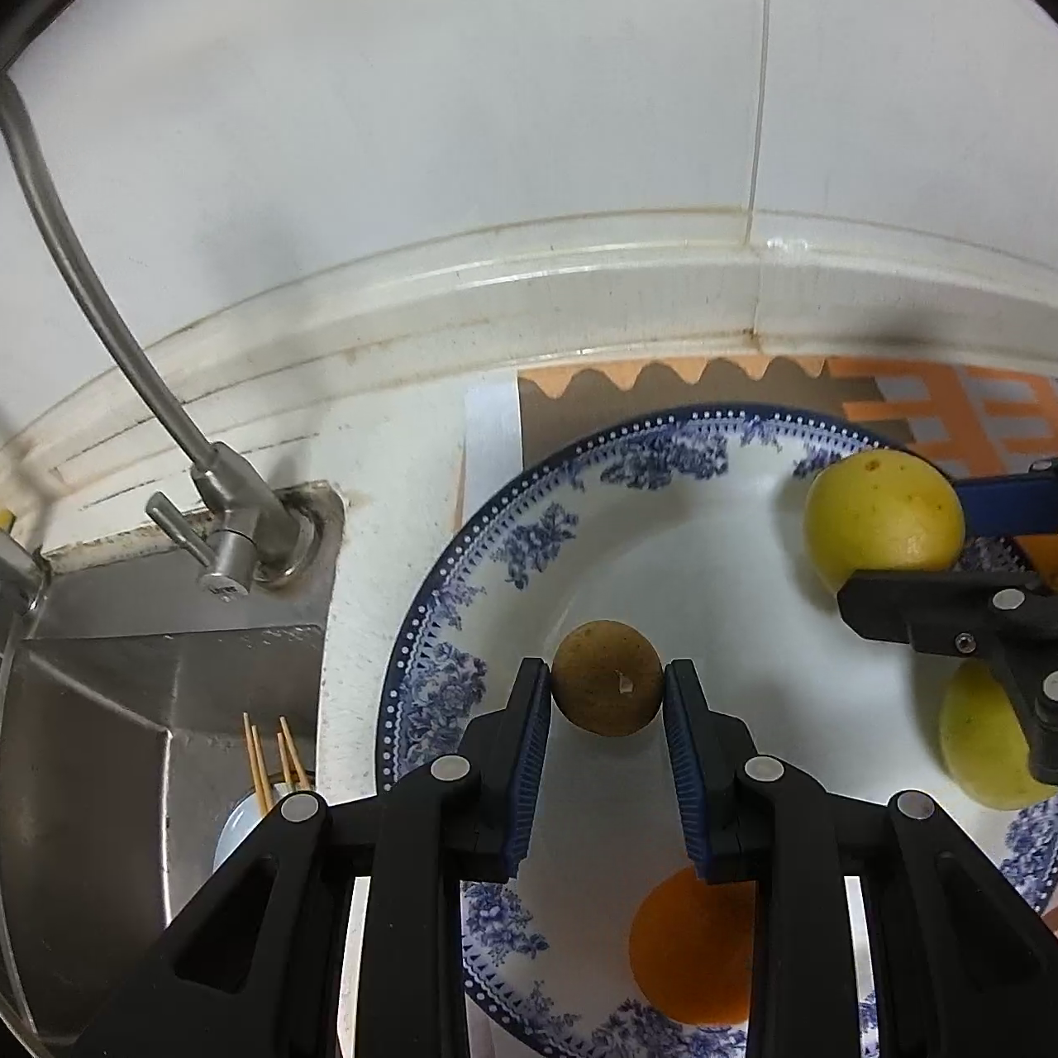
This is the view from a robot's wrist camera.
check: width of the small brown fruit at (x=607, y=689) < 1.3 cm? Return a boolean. False
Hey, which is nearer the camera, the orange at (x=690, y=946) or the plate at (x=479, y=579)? The orange.
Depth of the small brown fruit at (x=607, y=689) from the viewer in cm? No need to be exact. Around 11 cm.
